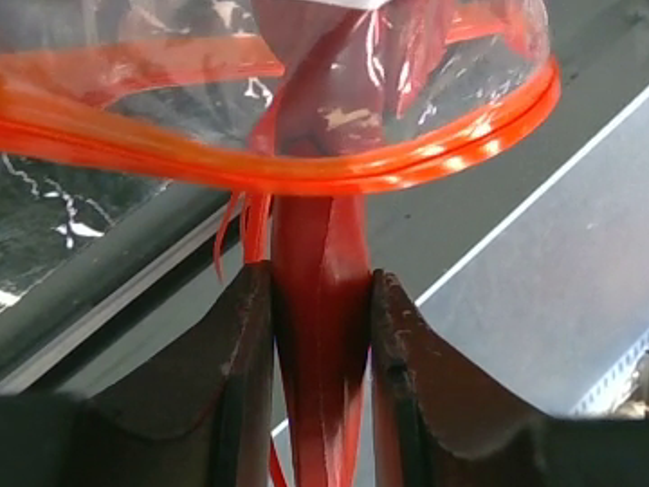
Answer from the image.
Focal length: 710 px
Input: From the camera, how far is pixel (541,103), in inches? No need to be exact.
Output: Depth: 5 in.
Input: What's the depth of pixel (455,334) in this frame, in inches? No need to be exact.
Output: Around 17 in.
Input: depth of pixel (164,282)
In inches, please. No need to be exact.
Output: Pixel (164,282) sits about 11 in away.
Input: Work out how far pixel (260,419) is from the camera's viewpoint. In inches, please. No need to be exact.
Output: Close to 4 in.
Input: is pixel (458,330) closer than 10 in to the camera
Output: No.
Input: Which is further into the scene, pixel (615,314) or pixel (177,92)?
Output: I'd go with pixel (615,314).
